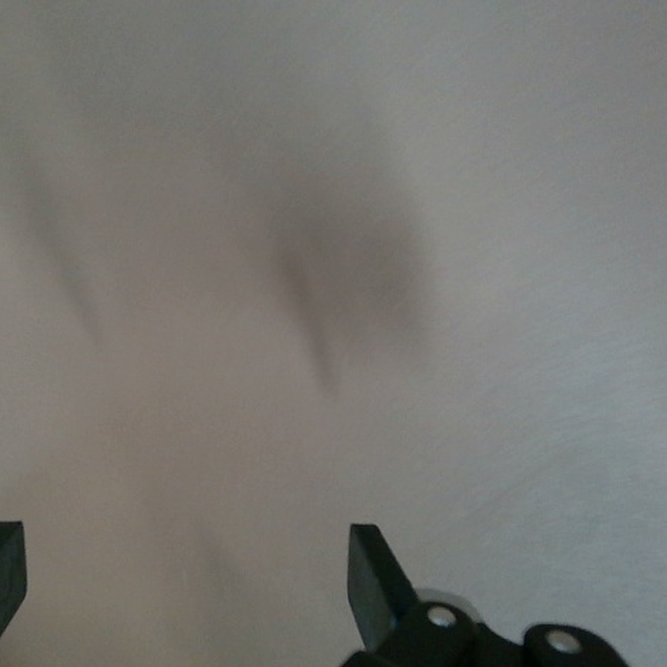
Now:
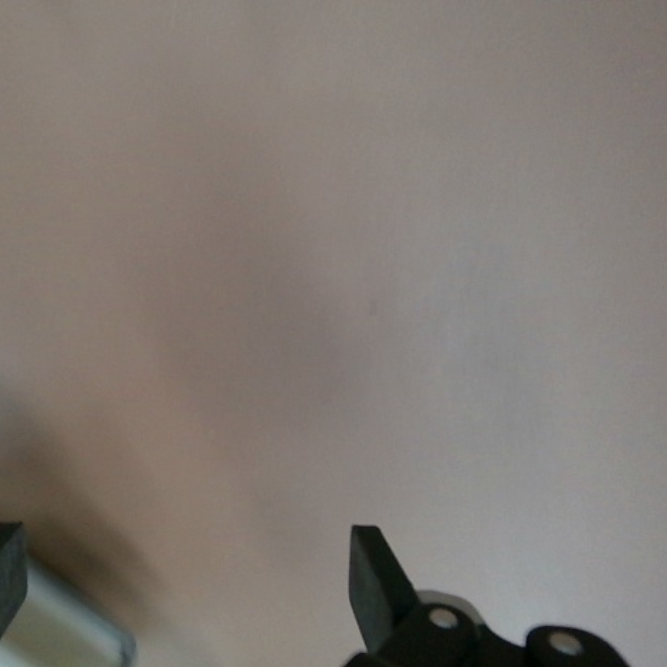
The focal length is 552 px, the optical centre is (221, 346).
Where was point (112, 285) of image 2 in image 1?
[196, 91]
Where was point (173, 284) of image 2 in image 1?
[325, 64]
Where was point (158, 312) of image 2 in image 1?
[286, 143]
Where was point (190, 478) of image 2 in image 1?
[324, 556]
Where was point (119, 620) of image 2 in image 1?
out of view
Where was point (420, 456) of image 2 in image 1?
out of view
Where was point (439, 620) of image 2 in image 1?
on the gripper
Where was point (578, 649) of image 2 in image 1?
on the gripper
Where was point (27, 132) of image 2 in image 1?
out of view
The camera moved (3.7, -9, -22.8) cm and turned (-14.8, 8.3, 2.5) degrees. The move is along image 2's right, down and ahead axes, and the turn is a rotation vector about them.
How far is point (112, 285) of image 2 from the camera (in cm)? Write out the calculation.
Same point in image 1: (196, 91)
Lens distortion: small
Without the rotation = (196, 91) rotated by (14.8, -8.3, -2.5) degrees = (85, -115)
Disparity in y = -115 − 285 = -400 px
Pixels from centre = -115 − 346 = -461 px
Depth = (focal length × move down − pixels from centre × move ahead) / disparity = (552 × (-9) − (-461) × (-22.8)) / (-400) = (-4968 − 10510.8) / (-400) = -15478.8 / (-400) = 38.7 cm
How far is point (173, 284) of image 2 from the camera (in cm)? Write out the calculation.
Same point in image 1: (325, 64)
Lens distortion: small
Without the rotation = (325, 64) rotated by (14.8, -8.3, -2.5) degrees = (238, -145)
Disparity in y = -145 − 284 = -429 px
Pixels from centre = -145 − 346 = -491 px
Depth = (focal length × move down − pixels from centre × move ahead) / disparity = (552 × (-9) − (-491) × (-22.8)) / (-429) = (-4968 − 11194.8) / (-429) = -16162.8 / (-429) = 37.7 cm
